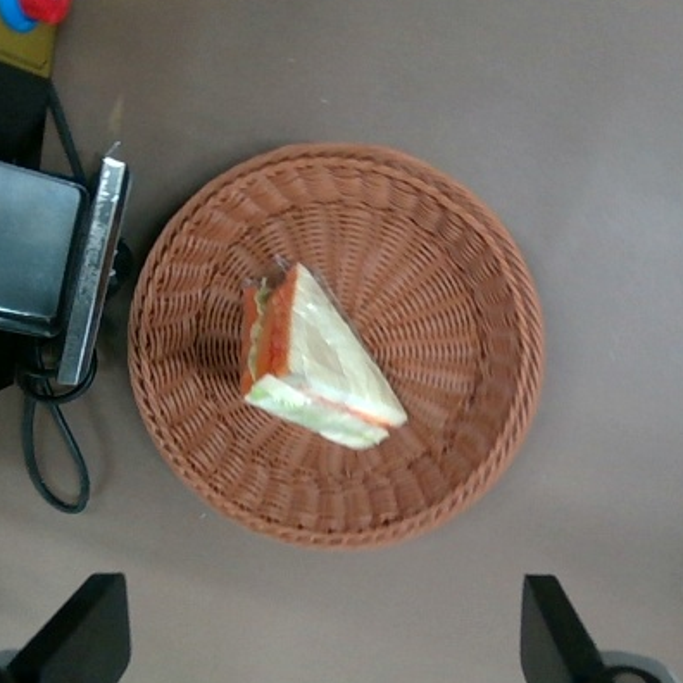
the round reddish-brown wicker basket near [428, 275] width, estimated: 28.8 cm
